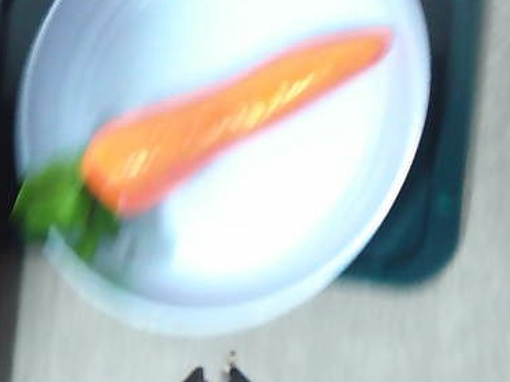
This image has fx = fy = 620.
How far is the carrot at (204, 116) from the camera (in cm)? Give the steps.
Physical size: about 12.2 cm
Edges: (90, 191), (329, 35)
Apparent size = sqrt((329 - 90)^2 + (191 - 35)^2) = 285 px
Depth = focal length * physical size / apparent size = 620 * 12.2 / 285 = 26.5 cm
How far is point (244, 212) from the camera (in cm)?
28.8
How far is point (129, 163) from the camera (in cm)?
27.0
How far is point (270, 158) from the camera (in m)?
0.283
